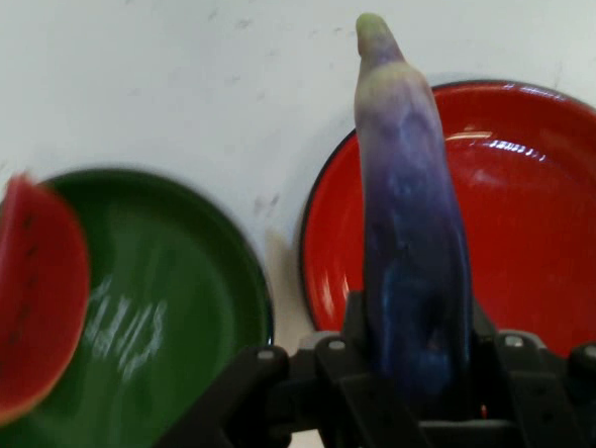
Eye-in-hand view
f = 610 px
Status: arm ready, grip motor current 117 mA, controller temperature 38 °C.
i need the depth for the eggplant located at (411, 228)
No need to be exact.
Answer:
0.15 m
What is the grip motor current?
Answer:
117 mA
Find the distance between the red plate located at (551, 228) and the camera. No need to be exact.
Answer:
0.41 m
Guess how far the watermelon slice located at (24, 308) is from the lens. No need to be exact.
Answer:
0.36 m
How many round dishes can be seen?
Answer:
There are two round dishes.
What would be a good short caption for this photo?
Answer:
Gripper holding a purple eggplant
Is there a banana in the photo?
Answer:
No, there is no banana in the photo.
